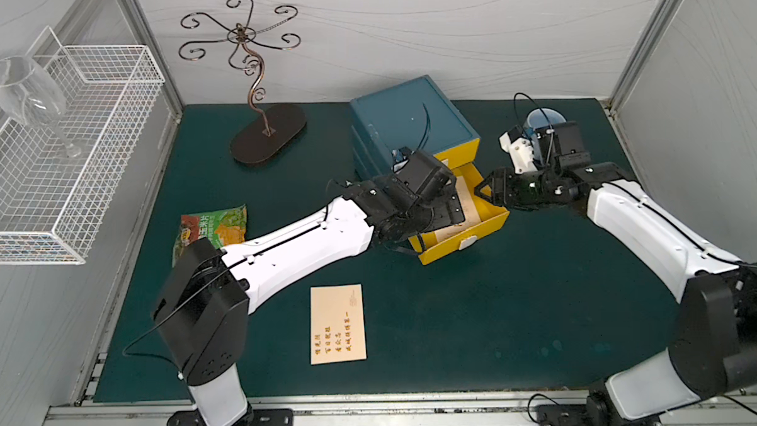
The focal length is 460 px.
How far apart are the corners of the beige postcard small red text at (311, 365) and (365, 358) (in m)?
0.098
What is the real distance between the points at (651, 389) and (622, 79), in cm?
84.0
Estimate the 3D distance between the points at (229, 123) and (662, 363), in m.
1.013
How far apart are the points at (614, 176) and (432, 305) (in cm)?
43.7
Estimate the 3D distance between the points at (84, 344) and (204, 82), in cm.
63.8
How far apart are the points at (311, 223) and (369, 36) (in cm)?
69.8
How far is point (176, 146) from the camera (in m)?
1.146
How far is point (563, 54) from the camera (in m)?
1.179
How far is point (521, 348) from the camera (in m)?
0.839
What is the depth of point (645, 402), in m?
0.592
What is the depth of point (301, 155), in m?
1.155
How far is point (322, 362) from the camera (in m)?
0.820
